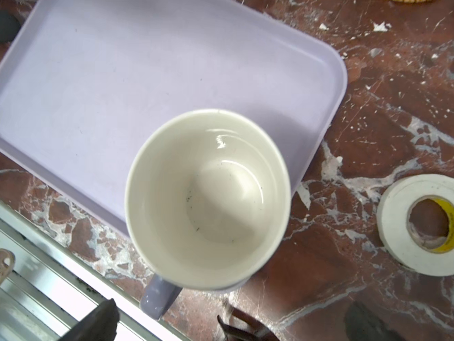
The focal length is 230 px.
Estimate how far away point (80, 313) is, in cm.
20.9
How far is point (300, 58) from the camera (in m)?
0.210
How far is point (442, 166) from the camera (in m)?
0.191
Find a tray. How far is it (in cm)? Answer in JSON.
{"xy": [122, 63], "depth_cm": 23.0}
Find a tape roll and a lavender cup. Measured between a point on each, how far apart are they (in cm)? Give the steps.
Tape roll: at (432, 218), depth ≈ 18.6 cm
Lavender cup: at (207, 201), depth ≈ 20.0 cm
Gap across the image ≈ 18.3 cm
Depth gap = 20.0 - 18.6 = 1.4 cm
Distance = √(gap across the image² + depth gap²) = √(18.3² + 1.4²) = 18.4 cm
